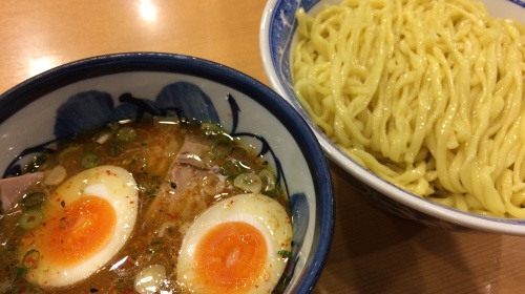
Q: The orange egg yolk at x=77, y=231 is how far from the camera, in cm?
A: 25.1cm
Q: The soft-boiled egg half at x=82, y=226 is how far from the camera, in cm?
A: 25.2cm
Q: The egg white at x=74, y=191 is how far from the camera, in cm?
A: 26.0cm
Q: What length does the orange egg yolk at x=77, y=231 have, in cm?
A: 3.2cm
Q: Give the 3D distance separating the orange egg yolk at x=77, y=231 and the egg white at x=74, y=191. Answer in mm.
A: 17mm
